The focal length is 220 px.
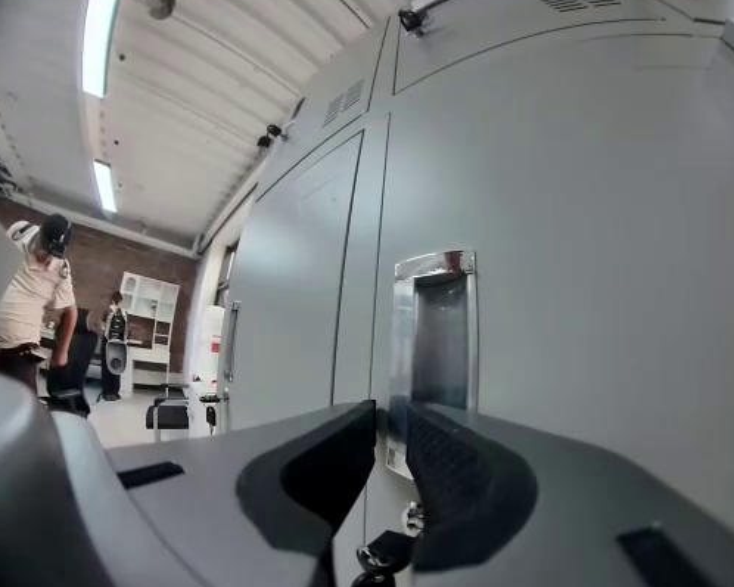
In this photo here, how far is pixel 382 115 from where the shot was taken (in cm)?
16.5

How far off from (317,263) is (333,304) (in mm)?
42

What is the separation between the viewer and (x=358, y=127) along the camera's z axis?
0.185 metres

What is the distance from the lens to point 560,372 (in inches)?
2.22

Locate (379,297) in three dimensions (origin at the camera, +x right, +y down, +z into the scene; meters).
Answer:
(0.007, 0.002, 0.120)

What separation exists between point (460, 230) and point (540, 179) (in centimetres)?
4.3

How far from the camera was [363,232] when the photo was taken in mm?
141

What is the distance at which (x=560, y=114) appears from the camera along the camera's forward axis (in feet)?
0.217

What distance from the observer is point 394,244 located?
0.121 metres

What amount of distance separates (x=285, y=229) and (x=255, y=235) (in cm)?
10.2

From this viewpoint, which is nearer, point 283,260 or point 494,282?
point 494,282

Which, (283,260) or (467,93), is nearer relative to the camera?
(467,93)

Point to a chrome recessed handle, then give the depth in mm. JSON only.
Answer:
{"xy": [432, 337], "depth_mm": 106}

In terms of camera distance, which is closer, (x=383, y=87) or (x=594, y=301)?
(x=594, y=301)

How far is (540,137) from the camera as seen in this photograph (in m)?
0.073

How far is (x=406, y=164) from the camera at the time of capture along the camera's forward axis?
0.130 m

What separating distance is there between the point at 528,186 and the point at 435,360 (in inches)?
3.62

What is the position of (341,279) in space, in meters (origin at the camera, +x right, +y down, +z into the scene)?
(-0.017, -0.009, 0.145)
